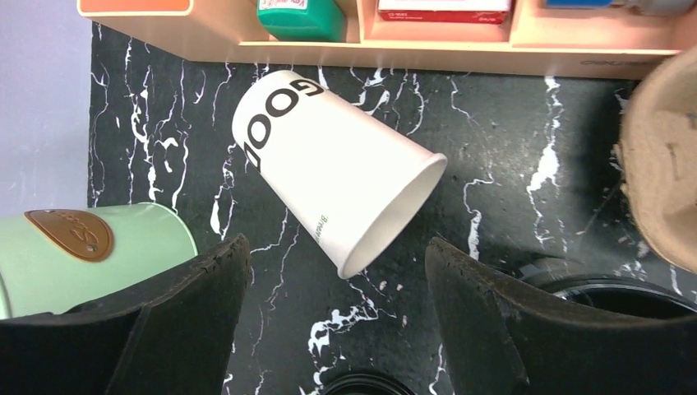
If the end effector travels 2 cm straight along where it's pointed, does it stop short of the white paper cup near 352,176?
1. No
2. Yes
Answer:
2. Yes
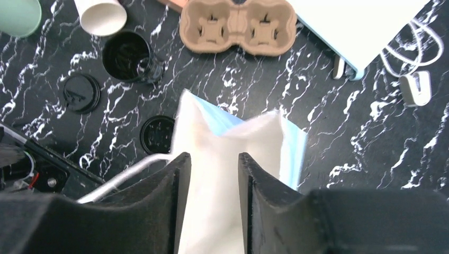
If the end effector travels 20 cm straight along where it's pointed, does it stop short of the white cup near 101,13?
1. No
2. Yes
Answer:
2. Yes
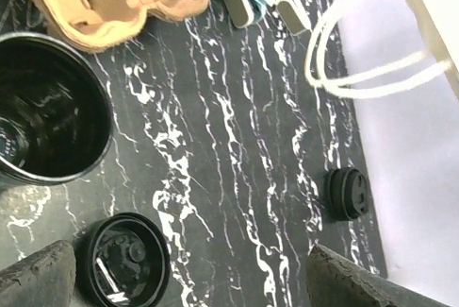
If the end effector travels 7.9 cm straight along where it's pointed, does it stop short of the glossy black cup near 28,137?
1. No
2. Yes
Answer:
2. Yes
